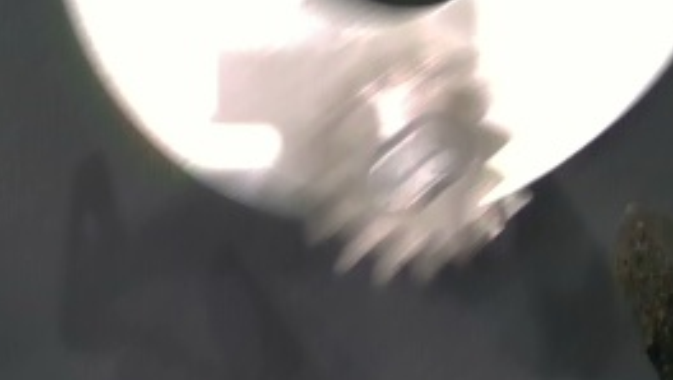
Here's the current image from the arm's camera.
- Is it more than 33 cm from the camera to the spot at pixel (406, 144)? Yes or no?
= no
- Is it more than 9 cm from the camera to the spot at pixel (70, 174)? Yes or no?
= yes
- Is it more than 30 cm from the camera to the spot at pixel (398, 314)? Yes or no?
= no
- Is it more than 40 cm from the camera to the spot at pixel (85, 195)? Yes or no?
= no
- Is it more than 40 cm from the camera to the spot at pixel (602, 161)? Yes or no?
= no
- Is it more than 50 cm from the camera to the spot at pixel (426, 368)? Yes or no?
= no
